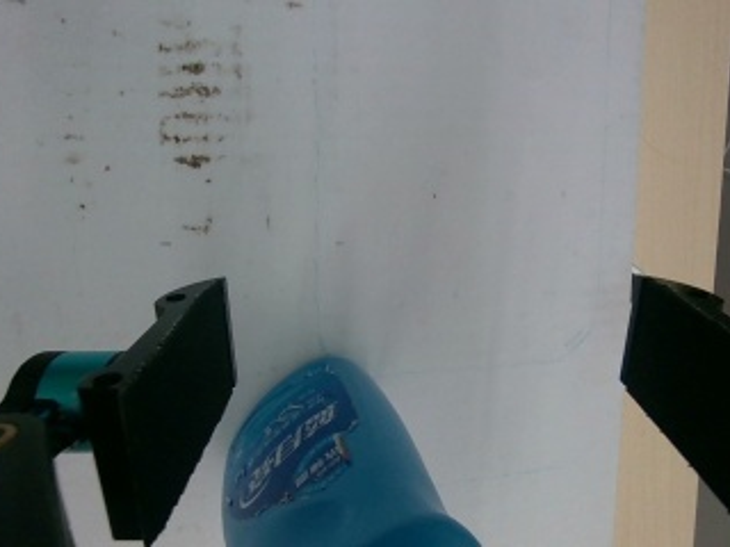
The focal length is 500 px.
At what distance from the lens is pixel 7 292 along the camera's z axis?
237 mm

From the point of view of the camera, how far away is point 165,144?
0.24 metres

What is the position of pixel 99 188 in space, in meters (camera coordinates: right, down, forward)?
(-0.128, -0.041, 0.241)

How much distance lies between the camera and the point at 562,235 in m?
0.30

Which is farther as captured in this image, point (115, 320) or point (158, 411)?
point (115, 320)

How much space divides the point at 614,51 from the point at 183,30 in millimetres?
246

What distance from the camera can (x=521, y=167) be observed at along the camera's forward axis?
291 mm

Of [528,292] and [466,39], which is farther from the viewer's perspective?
[528,292]

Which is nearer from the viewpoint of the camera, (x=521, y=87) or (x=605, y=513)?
(x=521, y=87)

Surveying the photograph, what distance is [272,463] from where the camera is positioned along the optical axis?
0.634ft

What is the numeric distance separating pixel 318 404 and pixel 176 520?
0.402ft

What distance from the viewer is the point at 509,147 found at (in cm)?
28.8

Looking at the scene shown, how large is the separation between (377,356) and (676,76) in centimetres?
27.9

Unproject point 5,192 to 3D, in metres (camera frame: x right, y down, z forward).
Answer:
(-0.167, -0.038, 0.232)

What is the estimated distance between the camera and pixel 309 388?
235mm

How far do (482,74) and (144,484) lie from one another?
271 millimetres

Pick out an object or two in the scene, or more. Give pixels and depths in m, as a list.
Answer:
- bottle [338, 468]: 0.164 m

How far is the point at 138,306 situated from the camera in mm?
251
